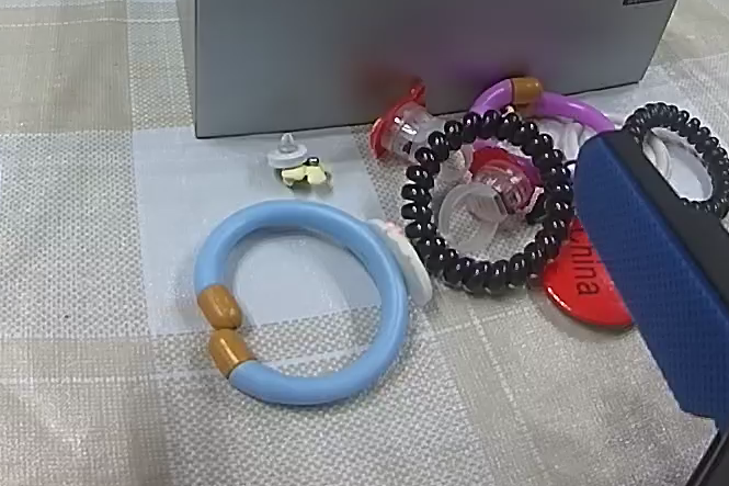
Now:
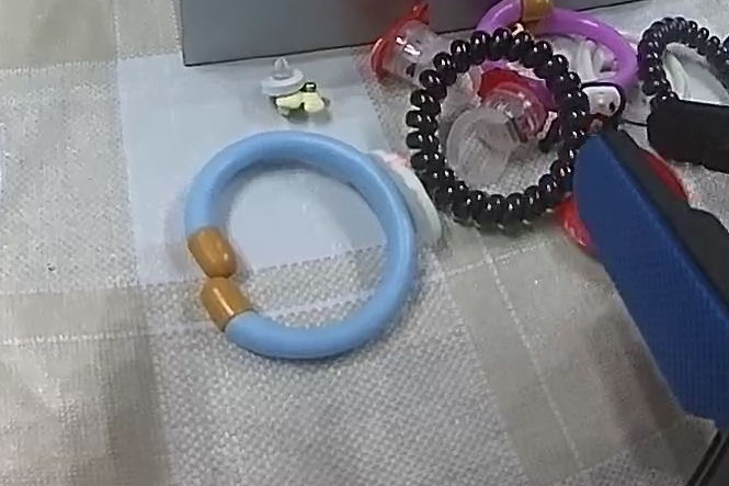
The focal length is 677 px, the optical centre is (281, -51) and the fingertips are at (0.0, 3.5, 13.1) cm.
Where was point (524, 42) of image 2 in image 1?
[513, 122]
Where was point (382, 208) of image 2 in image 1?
[377, 272]
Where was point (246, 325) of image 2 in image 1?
[249, 372]
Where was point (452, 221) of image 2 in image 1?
[442, 285]
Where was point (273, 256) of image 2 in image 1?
[275, 314]
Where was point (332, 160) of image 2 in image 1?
[332, 228]
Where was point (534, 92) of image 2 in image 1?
[522, 169]
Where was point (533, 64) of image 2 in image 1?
[521, 142]
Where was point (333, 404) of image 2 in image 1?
[328, 446]
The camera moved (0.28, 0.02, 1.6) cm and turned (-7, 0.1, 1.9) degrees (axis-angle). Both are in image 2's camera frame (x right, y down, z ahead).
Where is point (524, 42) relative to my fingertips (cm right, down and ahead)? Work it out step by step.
Same point in image 1: (513, 122)
Lens distortion: too large to triangulate
Depth ≈ 17.2 cm
Right of the camera ≈ 6.5 cm
Down from the camera ≈ 2.5 cm
From the fingertips = (right, down, depth) - fingertips = (6.5, 2.5, 17.2) - (0.0, 3.5, 13.1) = (6.5, -1.0, 4.1) cm
Is that point where the fingertips would close? no
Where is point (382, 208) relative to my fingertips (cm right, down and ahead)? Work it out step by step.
Same point in image 1: (377, 272)
Lens distortion: too large to triangulate
Depth ≈ 15.4 cm
Right of the camera ≈ 2.4 cm
Down from the camera ≈ 6.3 cm
From the fingertips = (right, down, depth) - fingertips = (2.4, 6.3, 15.4) - (0.0, 3.5, 13.1) = (2.4, 2.8, 2.3) cm
Is that point where the fingertips would close? no
